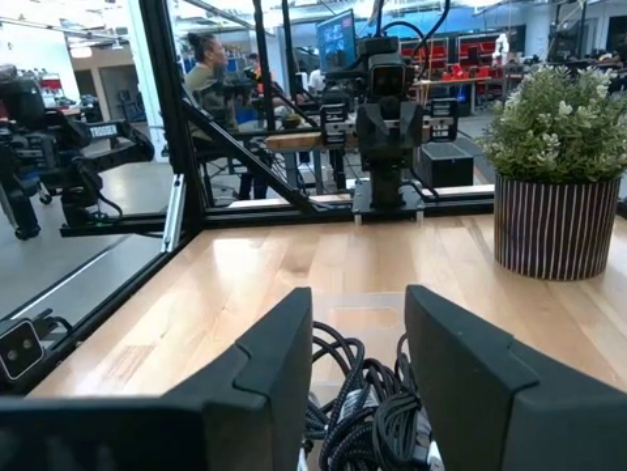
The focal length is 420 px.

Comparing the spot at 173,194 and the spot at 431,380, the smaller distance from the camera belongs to the spot at 431,380.
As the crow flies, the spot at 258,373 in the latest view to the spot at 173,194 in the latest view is 28.7 inches.
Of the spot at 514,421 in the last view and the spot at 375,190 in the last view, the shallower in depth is the spot at 514,421 in the last view.
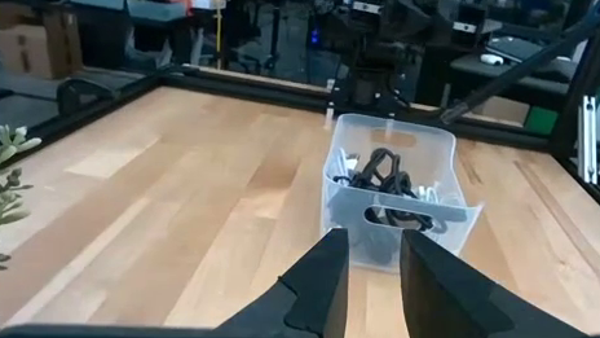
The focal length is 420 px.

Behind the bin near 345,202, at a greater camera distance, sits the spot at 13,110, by 89.8 inches.
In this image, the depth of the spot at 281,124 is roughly 29.1 inches.
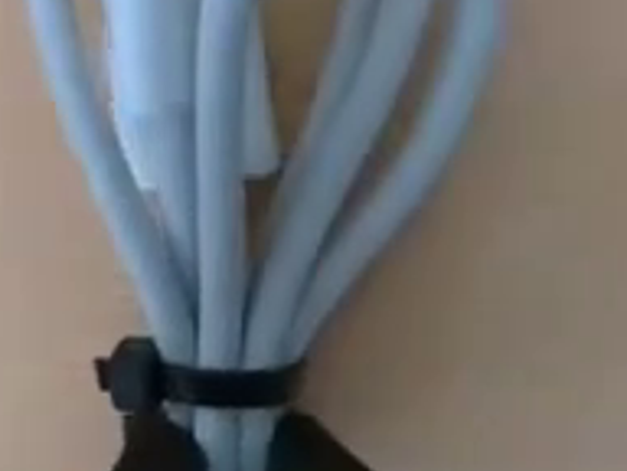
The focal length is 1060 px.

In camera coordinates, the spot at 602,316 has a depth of 4.7 inches.
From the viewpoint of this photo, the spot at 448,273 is 4.7 inches away.
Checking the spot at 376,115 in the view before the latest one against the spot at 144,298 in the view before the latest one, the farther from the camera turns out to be the spot at 376,115 in the view before the latest one.
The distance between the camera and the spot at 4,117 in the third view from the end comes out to 27.9 inches.
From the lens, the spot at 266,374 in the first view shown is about 2.5 inches away.
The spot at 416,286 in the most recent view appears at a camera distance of 4.7 inches.
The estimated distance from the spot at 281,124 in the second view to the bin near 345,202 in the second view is 15.2 inches.
